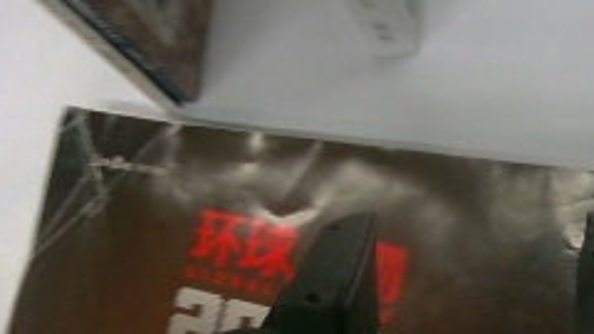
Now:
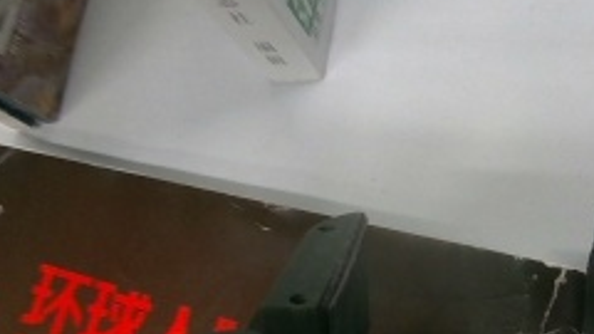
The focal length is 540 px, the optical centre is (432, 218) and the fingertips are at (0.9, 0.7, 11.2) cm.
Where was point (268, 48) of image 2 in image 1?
[382, 27]
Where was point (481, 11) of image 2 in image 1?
out of view
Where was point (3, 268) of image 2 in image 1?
[171, 215]
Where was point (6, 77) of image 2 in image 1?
[172, 65]
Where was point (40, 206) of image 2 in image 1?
[196, 166]
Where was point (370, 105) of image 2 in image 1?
[458, 70]
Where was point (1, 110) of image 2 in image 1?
[162, 92]
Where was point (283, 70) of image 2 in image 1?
[389, 46]
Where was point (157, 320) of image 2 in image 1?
[302, 245]
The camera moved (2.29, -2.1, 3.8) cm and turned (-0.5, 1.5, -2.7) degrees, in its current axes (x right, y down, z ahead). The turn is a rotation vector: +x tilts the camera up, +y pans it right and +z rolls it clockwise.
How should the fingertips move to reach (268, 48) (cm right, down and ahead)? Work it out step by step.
Same point in image 1: (382, 27)
Lens distortion: small
With the camera's turn undone = (382, 27) rotated by (0.5, -1.5, 2.7) degrees = (377, 19)
Shift in x = 377 − 268 = 109 px
Pixels from centre = 377 − 432 = -55 px
Depth = (focal length × move right − pixels from centre × move ahead) ÷ shift = (540 × 2.29 − (-55) × 3.8) ÷ 109 = (1236.6 − (-209)) ÷ 109 = 1445.6 ÷ 109 = 13.3 cm
Right of the camera = (x − centre x) × depth ÷ focal length = (268 − 432) × 13.3 ÷ 540 = -4.0 cm
Down from the camera = (y − centre y) × depth ÷ focal length = (48 − 218) × 13.3 ÷ 540 = -4.2 cm
From the fingertips = (right, down, depth) − fingertips = (-4.0, -4.2, 13.3) − (0.9, 0.7, 11.2) = (-4.9, -4.9, 2.1) cm
Is that point where the fingertips would close? no
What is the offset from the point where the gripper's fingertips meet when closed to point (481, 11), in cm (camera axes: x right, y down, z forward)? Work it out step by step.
Same point in image 1: out of view, so can't triangulate
Depth ≈ 14.0 cm
Right of the camera = (x − centre x) × depth ÷ focal length = (481 − 432) × 14.0 ÷ 540 = 1.3 cm
Down from the camera = (y − centre y) × depth ÷ focal length = (11 − 218) × 14.0 ÷ 540 = -5.4 cm
From the fingertips = (right, down, depth) − fingertips = (1.3, -5.4, 14.0) − (0.9, 0.7, 11.2) = (0.4, -6.1, 2.8) cm
Is that point where the fingertips would close? no
